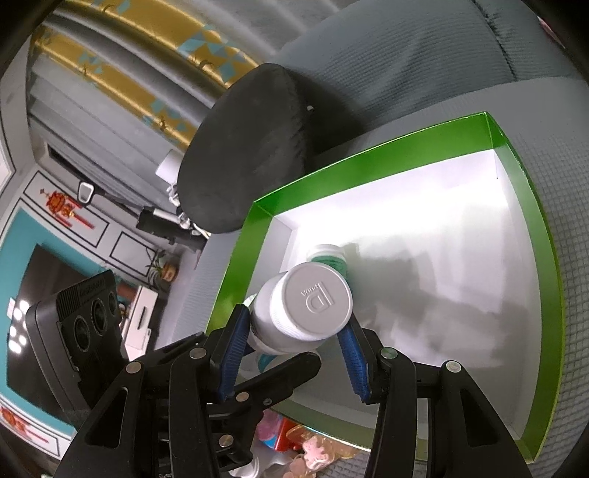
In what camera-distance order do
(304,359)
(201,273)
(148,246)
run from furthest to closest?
1. (148,246)
2. (201,273)
3. (304,359)

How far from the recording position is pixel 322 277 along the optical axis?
0.342 feet

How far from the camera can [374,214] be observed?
8.56 inches

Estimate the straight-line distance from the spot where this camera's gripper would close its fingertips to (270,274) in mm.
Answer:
149

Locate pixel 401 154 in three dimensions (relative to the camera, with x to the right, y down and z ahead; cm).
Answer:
(8.7, -7.8, 15.6)

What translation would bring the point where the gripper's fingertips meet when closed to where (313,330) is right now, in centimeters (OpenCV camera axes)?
(0.8, -0.4, -3.9)

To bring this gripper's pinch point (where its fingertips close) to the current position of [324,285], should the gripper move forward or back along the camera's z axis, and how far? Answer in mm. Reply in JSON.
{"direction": "back", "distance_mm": 26}

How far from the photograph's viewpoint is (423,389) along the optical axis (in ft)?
0.200

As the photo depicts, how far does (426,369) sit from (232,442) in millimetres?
86

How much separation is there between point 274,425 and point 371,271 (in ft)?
0.508

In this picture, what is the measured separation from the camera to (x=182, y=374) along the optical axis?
6.3 centimetres

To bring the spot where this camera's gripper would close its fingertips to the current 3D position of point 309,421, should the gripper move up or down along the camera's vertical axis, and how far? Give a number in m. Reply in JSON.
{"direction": "down", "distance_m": 0.055}

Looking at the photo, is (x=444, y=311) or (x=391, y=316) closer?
(x=444, y=311)

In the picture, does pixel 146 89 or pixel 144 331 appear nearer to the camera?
pixel 146 89

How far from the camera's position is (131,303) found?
1.704m

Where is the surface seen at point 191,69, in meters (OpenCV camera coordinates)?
(-0.409, -0.735, 0.626)

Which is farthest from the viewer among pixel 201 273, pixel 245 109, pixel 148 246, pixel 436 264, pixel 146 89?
pixel 148 246

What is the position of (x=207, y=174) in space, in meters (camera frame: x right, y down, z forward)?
(-0.162, -0.147, 0.396)

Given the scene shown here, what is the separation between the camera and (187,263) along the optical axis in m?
2.014

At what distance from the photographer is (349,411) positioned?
0.139m

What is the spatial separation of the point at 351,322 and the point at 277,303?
0.118ft

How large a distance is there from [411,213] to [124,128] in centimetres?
149.1

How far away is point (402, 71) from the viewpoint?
0.795ft

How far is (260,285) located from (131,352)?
2.058 m

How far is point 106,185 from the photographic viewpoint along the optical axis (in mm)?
1318

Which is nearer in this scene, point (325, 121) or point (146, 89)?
point (325, 121)

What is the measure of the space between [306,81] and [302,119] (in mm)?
163
